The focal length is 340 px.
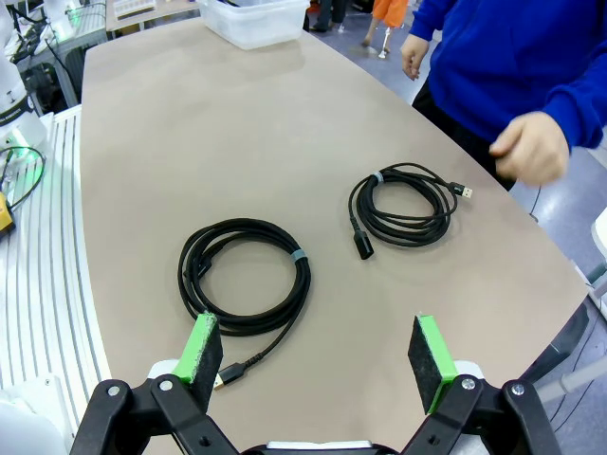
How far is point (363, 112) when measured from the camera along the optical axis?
58.1 cm

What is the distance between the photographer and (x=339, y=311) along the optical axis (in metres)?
0.354

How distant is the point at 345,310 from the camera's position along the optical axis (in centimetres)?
35.5

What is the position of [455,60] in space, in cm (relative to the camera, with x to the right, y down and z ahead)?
(30.1, -34.7, 57.2)

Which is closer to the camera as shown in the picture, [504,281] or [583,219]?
[504,281]

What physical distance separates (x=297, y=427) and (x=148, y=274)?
233 millimetres

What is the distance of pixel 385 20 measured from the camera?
266.3 centimetres

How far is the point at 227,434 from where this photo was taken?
0.890 ft

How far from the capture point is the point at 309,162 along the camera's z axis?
1.608 feet

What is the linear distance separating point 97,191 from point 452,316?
19.82 inches

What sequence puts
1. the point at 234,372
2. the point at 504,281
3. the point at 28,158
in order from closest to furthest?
1. the point at 234,372
2. the point at 504,281
3. the point at 28,158

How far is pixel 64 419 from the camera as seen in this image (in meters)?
0.355

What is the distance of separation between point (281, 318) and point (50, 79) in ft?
8.849

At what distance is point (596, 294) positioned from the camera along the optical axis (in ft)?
4.333

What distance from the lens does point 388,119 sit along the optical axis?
1.878 feet

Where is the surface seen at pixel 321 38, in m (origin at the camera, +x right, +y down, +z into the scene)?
(0.179, -1.965, 3.035)

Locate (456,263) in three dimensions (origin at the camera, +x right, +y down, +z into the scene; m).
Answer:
(0.190, 0.035, 0.398)

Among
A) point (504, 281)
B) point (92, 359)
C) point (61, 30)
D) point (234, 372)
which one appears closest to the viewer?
point (234, 372)

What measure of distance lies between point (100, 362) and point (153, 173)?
0.298 m

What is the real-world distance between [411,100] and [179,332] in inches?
99.06

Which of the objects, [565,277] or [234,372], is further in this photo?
[565,277]

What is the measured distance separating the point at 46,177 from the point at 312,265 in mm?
708

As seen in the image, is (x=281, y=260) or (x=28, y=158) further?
(x=28, y=158)
